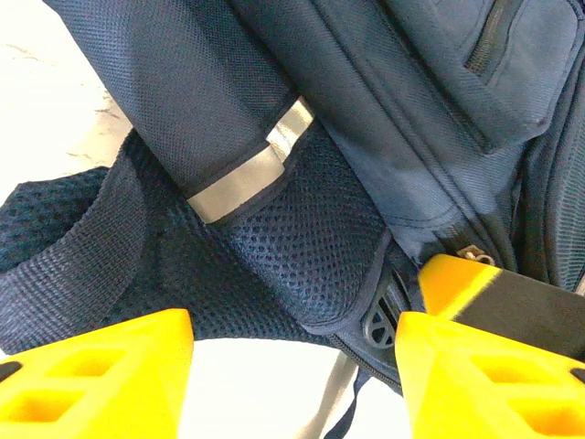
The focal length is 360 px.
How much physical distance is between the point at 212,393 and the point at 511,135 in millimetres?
169

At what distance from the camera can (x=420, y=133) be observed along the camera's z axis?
0.454ft

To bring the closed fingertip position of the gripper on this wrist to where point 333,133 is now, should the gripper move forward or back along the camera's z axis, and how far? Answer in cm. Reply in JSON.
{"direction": "forward", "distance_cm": 4.9}

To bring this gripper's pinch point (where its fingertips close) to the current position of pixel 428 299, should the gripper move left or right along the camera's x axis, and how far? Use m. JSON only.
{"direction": "right", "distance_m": 0.056}

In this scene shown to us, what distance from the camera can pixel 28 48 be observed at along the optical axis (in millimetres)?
120

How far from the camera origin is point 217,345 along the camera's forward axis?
16.2 cm

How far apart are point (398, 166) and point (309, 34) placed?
0.059 meters

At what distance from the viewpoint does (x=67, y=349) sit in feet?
0.229

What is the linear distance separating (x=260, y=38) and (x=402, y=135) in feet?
0.210

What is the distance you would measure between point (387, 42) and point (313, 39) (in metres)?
0.030

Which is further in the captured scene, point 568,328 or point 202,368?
point 202,368

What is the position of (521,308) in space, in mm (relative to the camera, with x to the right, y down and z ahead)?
(81, 32, 125)

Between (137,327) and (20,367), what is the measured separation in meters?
0.022

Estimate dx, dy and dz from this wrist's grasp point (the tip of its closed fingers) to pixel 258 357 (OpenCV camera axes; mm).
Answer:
(-17, 40, 83)

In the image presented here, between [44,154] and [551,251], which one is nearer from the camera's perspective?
[44,154]

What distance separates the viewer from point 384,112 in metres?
0.135

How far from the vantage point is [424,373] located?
0.077 meters

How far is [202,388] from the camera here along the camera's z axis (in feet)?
0.512

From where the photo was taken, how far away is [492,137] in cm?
14.5

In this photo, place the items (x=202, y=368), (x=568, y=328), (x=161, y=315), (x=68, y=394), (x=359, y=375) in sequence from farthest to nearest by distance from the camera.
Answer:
(x=359, y=375) > (x=202, y=368) > (x=568, y=328) > (x=161, y=315) > (x=68, y=394)

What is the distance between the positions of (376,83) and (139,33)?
80 mm

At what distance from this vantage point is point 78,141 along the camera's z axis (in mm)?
129

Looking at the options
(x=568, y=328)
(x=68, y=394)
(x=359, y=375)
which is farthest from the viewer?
(x=359, y=375)

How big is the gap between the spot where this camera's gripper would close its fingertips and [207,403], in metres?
0.090

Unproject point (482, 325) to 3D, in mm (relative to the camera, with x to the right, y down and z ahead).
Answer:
(70, 39, 130)

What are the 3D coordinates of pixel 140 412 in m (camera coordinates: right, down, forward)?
(-0.028, 0.036, 0.066)

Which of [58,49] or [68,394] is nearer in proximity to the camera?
[68,394]
